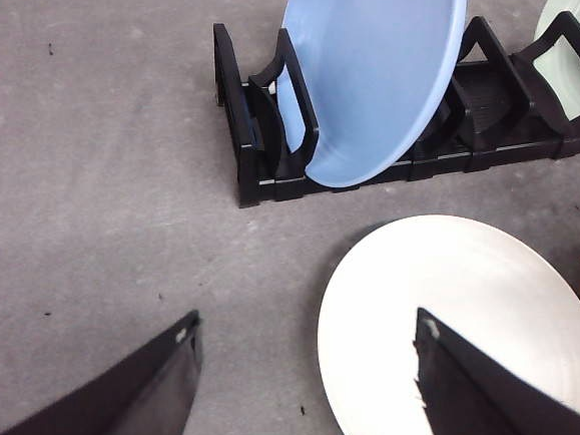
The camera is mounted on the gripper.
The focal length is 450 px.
What is the distance between the camera and the point at (137, 41)?
A) 0.071 metres
B) 0.242 metres
C) 0.131 metres
D) 0.447 metres
D
Not the pixel distance, the real one: how far is the point at (137, 41) from the point at (322, 93)?
A) 0.126 metres
B) 0.471 metres
C) 0.303 metres
D) 0.195 metres
D
What distance is the point at (296, 383) from the camera at?
A) 0.183 metres
B) 0.311 metres
B
